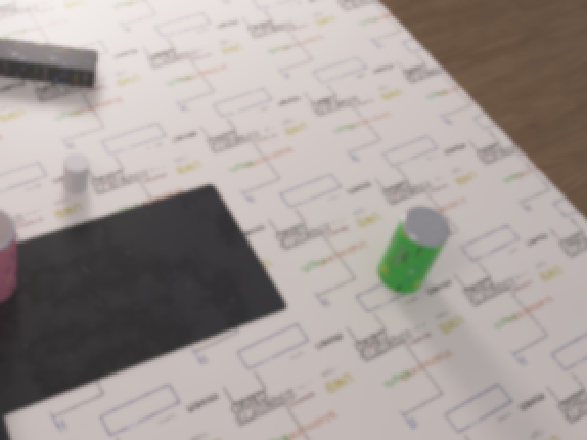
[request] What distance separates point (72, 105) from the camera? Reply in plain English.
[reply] Approximately 1.41m.
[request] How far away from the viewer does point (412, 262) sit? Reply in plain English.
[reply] 1.27m or so.
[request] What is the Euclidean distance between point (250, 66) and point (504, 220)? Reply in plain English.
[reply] approx 0.47m
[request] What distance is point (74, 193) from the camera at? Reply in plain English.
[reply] 1.31m.
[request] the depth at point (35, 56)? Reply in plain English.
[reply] I'd say 1.41m.
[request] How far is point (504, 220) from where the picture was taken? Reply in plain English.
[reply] Around 1.46m.
